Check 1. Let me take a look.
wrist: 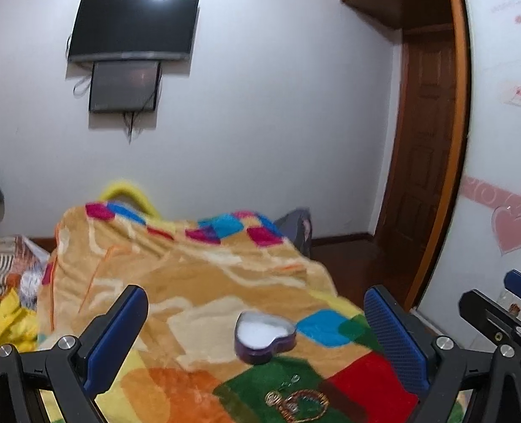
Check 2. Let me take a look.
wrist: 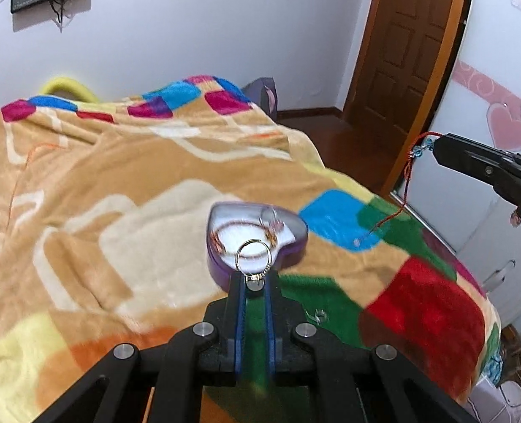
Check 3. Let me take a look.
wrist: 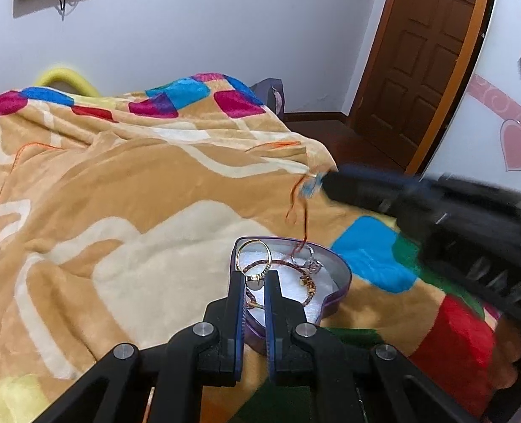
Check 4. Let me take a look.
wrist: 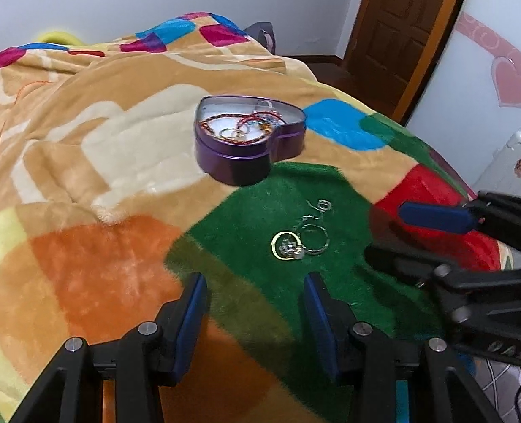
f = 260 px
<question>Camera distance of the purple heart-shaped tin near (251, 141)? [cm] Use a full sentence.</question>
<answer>Looking through the camera, the purple heart-shaped tin near (251, 141) is about 18.4 cm away.</answer>
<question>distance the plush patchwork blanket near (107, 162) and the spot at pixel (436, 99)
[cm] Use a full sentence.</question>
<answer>The 3D distance between the plush patchwork blanket near (107, 162) and the spot at pixel (436, 99) comes to 123.5 cm.</answer>
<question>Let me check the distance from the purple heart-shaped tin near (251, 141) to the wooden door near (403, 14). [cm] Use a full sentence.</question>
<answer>As the crow flies, the purple heart-shaped tin near (251, 141) to the wooden door near (403, 14) is 192.8 cm.</answer>
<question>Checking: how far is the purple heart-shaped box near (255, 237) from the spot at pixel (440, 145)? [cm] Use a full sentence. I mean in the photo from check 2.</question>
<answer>The estimated distance from the spot at pixel (440, 145) to the purple heart-shaped box near (255, 237) is 18.3 cm.</answer>
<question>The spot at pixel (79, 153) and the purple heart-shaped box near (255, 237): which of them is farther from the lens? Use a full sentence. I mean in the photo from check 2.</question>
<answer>Comparing the purple heart-shaped box near (255, 237) and the spot at pixel (79, 153), the more distant object is the spot at pixel (79, 153).</answer>
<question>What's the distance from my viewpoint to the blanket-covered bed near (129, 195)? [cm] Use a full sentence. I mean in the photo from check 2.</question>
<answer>The camera depth at the blanket-covered bed near (129, 195) is 27.8 cm.</answer>
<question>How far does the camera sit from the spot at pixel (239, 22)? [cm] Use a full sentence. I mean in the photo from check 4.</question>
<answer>The range from the camera to the spot at pixel (239, 22) is 126.6 cm.</answer>
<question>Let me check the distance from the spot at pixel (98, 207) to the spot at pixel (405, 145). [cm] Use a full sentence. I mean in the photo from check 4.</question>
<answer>In the real scene, the spot at pixel (98, 207) and the spot at pixel (405, 145) are separated by 31.9 cm, point to point.</answer>
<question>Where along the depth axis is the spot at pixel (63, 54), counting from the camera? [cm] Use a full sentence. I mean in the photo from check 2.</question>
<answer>The range from the camera to the spot at pixel (63, 54) is 79.3 cm.</answer>
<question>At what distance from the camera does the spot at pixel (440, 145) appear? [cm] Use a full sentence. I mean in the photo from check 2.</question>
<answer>Relative to the camera, the spot at pixel (440, 145) sits at a depth of 12.0 cm.</answer>
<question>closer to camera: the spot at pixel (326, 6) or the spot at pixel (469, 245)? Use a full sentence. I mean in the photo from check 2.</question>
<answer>In the comparison between the spot at pixel (326, 6) and the spot at pixel (469, 245), the closer to the camera is the spot at pixel (469, 245).</answer>
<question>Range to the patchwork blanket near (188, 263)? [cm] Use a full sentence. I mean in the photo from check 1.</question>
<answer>From where the picture was taken, the patchwork blanket near (188, 263) is about 54.4 cm away.</answer>
